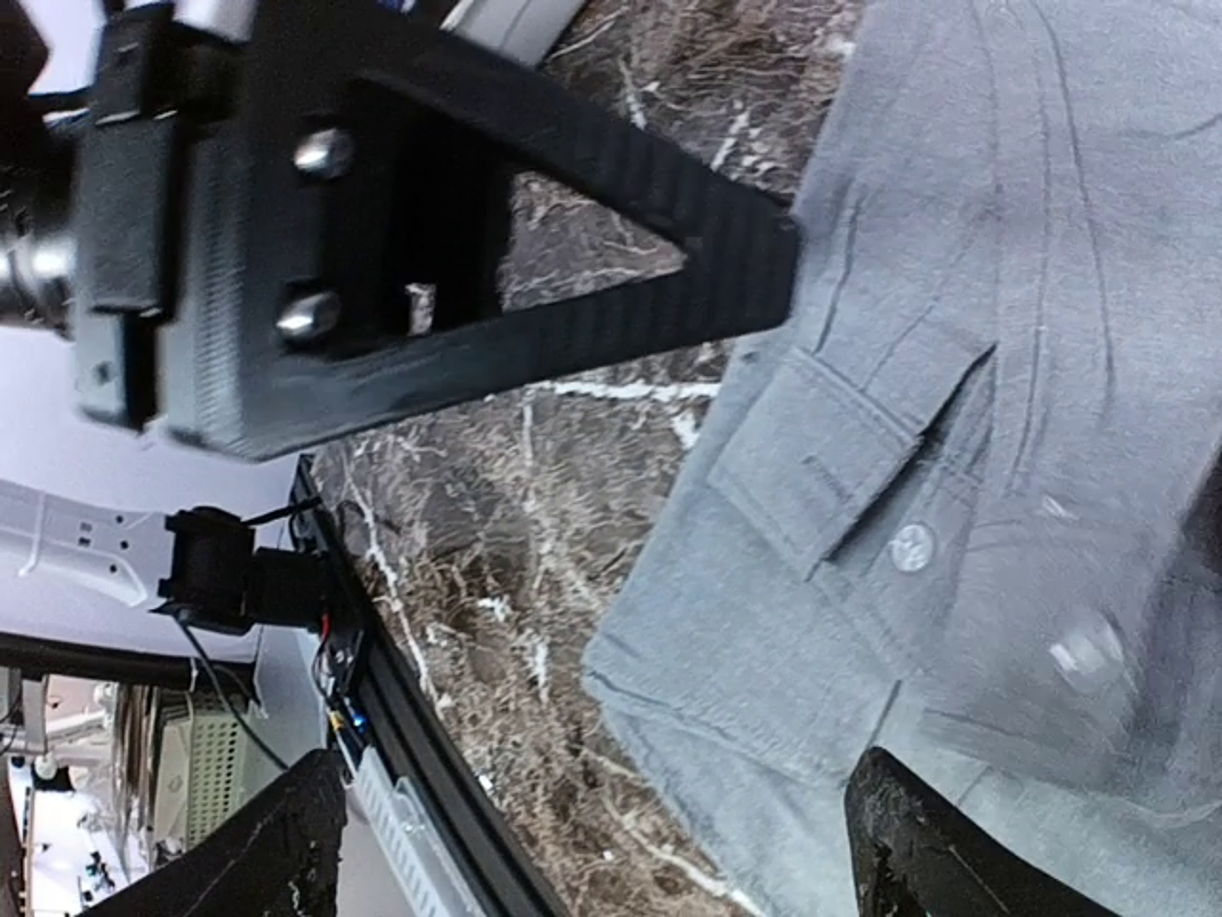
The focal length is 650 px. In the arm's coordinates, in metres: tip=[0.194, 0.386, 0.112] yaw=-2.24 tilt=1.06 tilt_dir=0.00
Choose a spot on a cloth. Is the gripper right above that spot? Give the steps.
Cloth: pixel (930, 545)
Spot straight below the gripper: (875, 723)
Offset right in the image ≈ 0.024 m
Offset up in the image ≈ 0.046 m
Image right, in the arm's axes = (cos(yaw), sin(yaw)) = (cos(-2.24), sin(-2.24)) = (-0.620, -0.784)
Image up, in the arm's axes = (-sin(yaw), cos(yaw)) = (0.784, -0.620)
Move = offset right * image right + offset up * image up = 0.024 * (-0.620, -0.784) + 0.046 * (0.784, -0.620) = (0.021, -0.047) m
New position = tip + move = (0.194, 0.386) + (0.021, -0.047) = (0.215, 0.339) m
Length of the move = sqrt(0.021^2 + (-0.047)^2) = 0.051 m
Lined up (within 0.02 m)? 0.051 >= 0.02, so no
